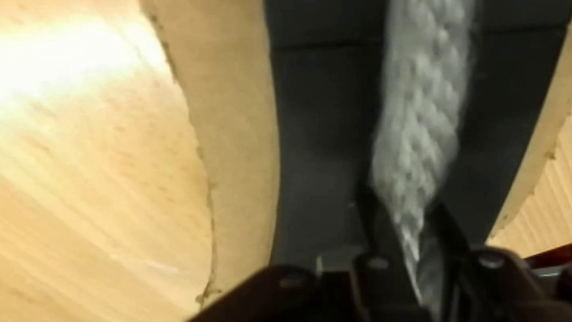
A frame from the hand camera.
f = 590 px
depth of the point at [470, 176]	15.5 cm.
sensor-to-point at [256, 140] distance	17.3 cm.
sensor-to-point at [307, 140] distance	14.8 cm.
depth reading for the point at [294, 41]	12.7 cm.
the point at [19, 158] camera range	24.7 cm.
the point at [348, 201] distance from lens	16.4 cm.
